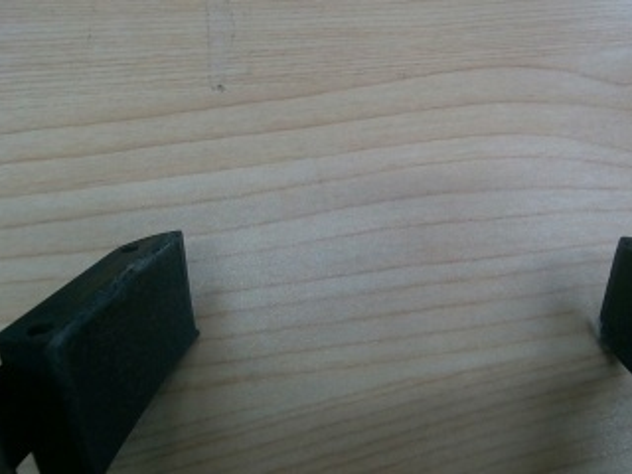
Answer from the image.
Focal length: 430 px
Which lies at a shorter distance from the camera: pixel (216,121) or pixel (376,380)? Reply in plain English.
Answer: Pixel (376,380) is closest.
Measured from the camera, is pixel (143,261) farther than pixel (236,68)? Return a boolean.
Answer: False
Checking: how far is pixel (247,364) from my camera right now? Use cm. Reply in plain English.
Answer: It's about 9.5 cm away.
